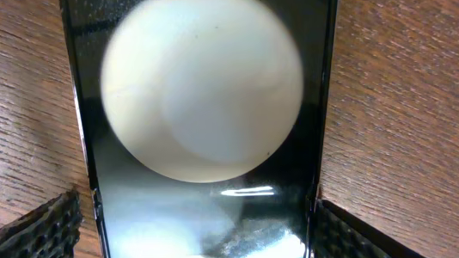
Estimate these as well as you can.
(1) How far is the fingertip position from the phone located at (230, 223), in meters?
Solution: 0.016 m.
